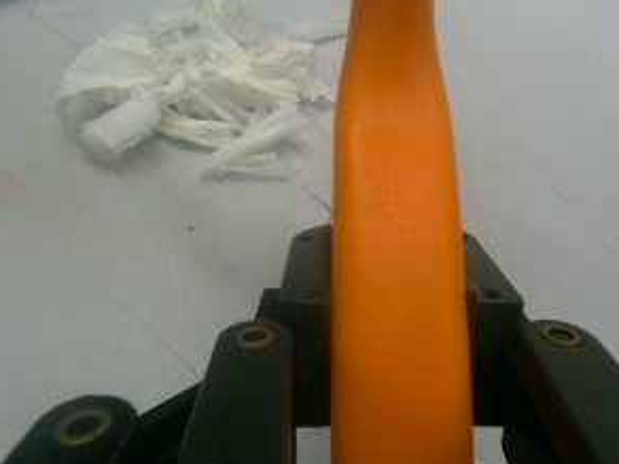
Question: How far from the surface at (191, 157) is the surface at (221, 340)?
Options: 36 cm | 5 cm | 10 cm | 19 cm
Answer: 19 cm

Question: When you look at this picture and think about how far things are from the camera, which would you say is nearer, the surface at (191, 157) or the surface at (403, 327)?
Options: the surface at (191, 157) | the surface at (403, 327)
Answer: the surface at (403, 327)

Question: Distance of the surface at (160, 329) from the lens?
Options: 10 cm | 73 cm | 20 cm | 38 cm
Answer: 20 cm

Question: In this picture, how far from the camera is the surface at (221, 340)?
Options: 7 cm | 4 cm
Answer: 7 cm

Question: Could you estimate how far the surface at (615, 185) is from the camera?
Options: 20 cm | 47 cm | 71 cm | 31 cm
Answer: 20 cm

